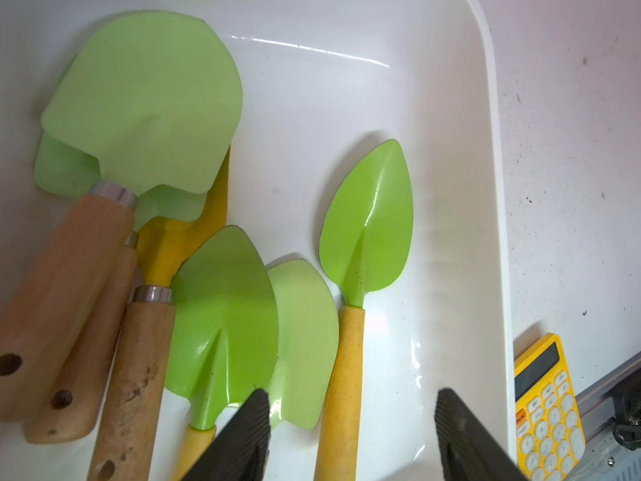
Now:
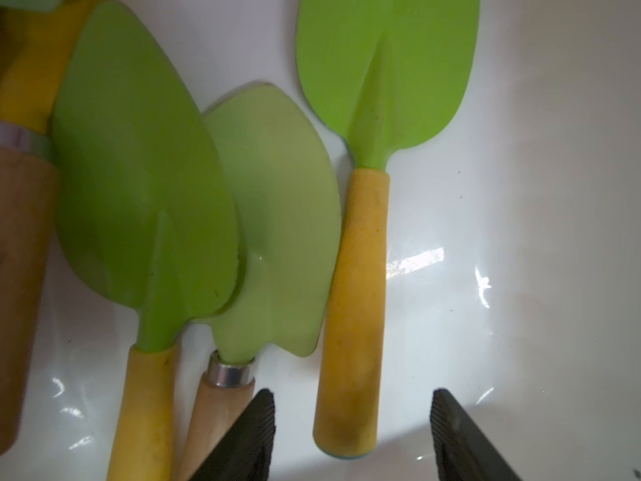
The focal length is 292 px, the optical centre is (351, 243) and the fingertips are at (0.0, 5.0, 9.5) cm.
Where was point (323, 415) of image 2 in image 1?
[322, 468]
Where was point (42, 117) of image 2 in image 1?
[170, 277]
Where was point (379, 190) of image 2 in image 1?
[360, 320]
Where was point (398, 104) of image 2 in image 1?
[371, 269]
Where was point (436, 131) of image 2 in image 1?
[390, 282]
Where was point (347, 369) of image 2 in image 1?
[340, 435]
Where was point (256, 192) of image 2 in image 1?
[288, 321]
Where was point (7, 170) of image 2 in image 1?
[162, 316]
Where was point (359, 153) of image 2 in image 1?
[348, 296]
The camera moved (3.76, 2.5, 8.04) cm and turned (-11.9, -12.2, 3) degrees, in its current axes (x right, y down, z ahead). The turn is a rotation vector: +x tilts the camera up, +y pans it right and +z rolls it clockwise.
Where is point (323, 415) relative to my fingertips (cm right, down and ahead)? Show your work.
Match in image 1: (322, 468)
Lens distortion: small
Without the rotation = (322, 468) rotated by (11.9, 12.2, -3) degrees = (393, 384)
Shift in x = 393 - 323 = 70 px
Pixels from centre = 393 - 351 = 42 px
Depth = (focal length · move right - pixels from centre · move ahead) / shift = (292 · 3.76 - 42 · 8.04) / 70 = (1097.92 - 337.68) / 70 = 760.24 / 70 = 10.9 cm
Right of the camera ≈ -1.0 cm
Down from the camera ≈ 6.0 cm
Offset = (right, down, depth) - fingertips = (-1.0, 6.0, 10.9) - (0.0, 5.0, 9.5) = (-1.0, 1.0, 1.4) cm
Would the fingertips close on that exact spot? maybe
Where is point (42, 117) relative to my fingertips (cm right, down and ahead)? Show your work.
Match in image 1: (170, 277)
Lens distortion: small
Without the rotation = (170, 277) rotated by (11.9, 12.2, -3) degrees = (248, 223)
Shift in x = 248 - 42 = 206 px
Pixels from centre = 248 - 351 = -103 px
Depth = (focal length · move right - pixels from centre · move ahead) / shift = (292 · 3.76 - (-103) · 8.04) / 206 = (1097.92 - (-828.12)) / 206 = 1926.04 / 206 = 9.3 cm
Right of the camera ≈ -9.9 cm
Down from the camera ≈ -3.8 cm
Offset = (right, down, depth) - fingertips = (-9.9, -3.8, 9.3) - (0.0, 5.0, 9.5) = (-9.9, -8.8, -0.2) cm
Would the fingertips close on that exact spot? no
